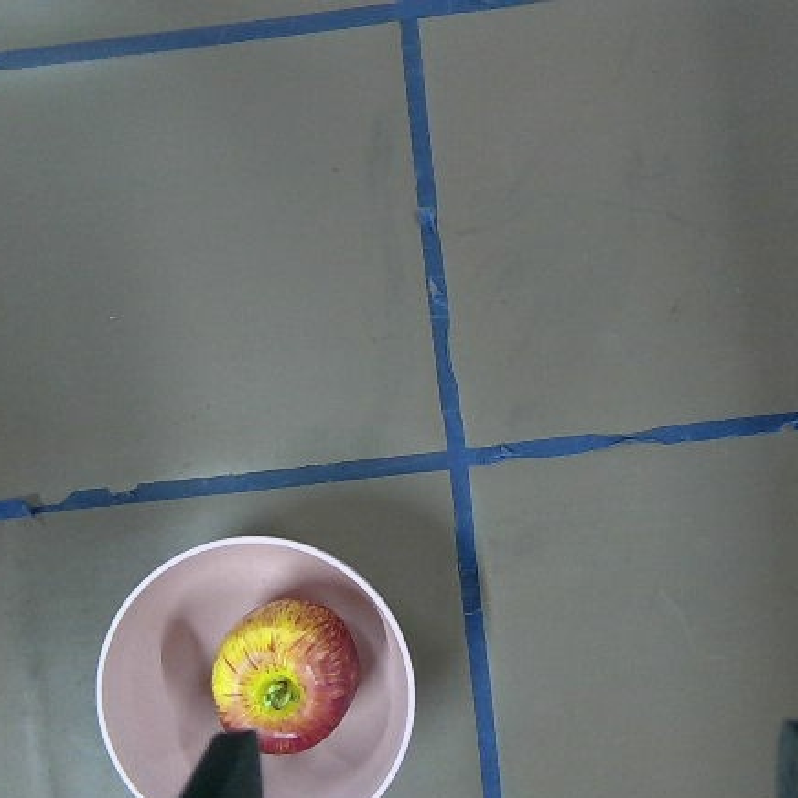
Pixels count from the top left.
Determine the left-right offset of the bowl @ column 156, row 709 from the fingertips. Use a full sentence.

The lateral offset of the bowl @ column 156, row 709 from the gripper fingertips is 6.4 inches left.

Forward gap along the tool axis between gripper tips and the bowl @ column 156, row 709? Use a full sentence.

The forward offset of the bowl @ column 156, row 709 from the gripper's fingertips along the approach axis is 10.4 inches.

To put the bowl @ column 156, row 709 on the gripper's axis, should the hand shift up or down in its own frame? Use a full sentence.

In the tool frame, pointing straight at the bowl @ column 156, row 709 requires the gripper to move down.

